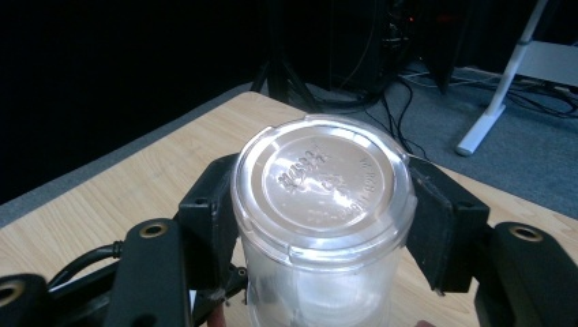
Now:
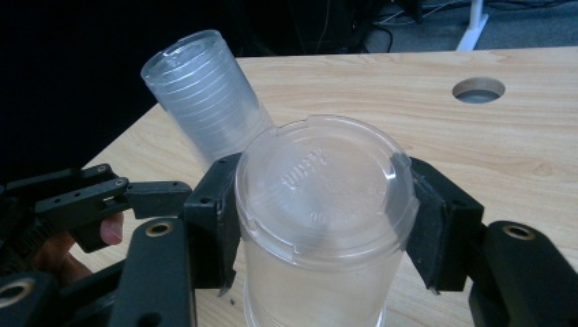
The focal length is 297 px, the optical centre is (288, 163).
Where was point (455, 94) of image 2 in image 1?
hidden
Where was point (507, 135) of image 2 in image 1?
out of view
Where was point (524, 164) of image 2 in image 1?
out of view
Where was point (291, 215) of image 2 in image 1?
moved
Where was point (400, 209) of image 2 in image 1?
moved
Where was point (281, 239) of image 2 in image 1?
moved
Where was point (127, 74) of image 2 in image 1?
[148, 58]
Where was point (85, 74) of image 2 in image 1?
[105, 48]
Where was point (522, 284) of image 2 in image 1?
on the gripper
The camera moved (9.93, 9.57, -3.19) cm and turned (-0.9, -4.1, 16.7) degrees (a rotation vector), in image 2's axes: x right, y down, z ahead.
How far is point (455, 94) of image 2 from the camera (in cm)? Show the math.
Match in image 1: hidden, so can't triangulate
Estimated depth: about 34.8 cm
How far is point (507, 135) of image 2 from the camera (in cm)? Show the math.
Match in image 1: out of view, so can't triangulate
Estimated depth: about 27.5 cm
